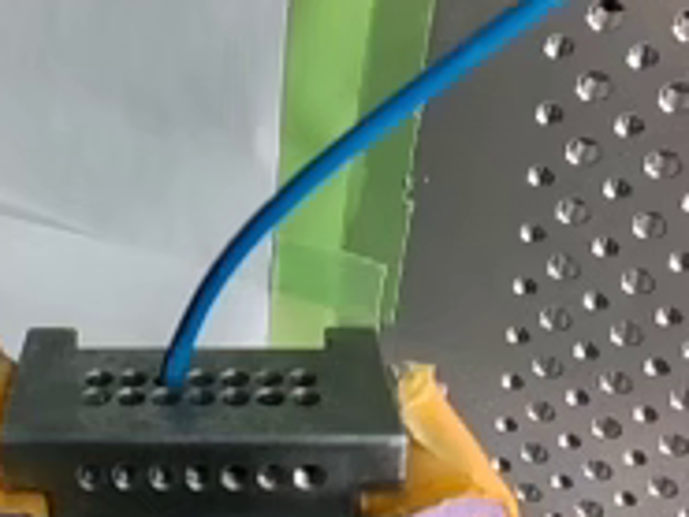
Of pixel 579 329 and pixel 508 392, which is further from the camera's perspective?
pixel 508 392

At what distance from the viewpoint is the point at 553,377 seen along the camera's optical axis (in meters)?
0.369

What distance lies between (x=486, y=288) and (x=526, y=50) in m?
0.083

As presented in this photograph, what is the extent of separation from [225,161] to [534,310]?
0.106 metres

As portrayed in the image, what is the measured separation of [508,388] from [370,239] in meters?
0.069

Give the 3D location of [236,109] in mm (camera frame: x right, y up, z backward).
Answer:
(-33, 46, -347)

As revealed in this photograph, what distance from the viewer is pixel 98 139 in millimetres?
380

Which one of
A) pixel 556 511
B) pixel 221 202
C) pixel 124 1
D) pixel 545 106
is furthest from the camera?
pixel 556 511

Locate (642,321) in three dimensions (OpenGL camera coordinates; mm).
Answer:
(86, -18, -344)

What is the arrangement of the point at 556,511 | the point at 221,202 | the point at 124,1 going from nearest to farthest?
the point at 124,1 < the point at 221,202 < the point at 556,511

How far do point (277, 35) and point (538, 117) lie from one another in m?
0.076

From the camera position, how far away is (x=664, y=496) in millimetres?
385

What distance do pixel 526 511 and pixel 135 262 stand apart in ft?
0.541

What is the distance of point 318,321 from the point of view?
0.386 metres

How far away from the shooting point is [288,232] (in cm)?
36.6

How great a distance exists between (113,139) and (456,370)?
13.9 cm

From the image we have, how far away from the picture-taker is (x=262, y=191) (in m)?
0.362

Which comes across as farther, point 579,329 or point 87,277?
point 87,277

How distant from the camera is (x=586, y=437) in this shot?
379mm

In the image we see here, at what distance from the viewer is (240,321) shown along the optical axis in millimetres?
399

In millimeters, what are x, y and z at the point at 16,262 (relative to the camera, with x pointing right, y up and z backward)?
(-131, -2, -439)

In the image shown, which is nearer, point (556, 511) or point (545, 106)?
point (545, 106)

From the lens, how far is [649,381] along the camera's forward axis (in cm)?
35.7
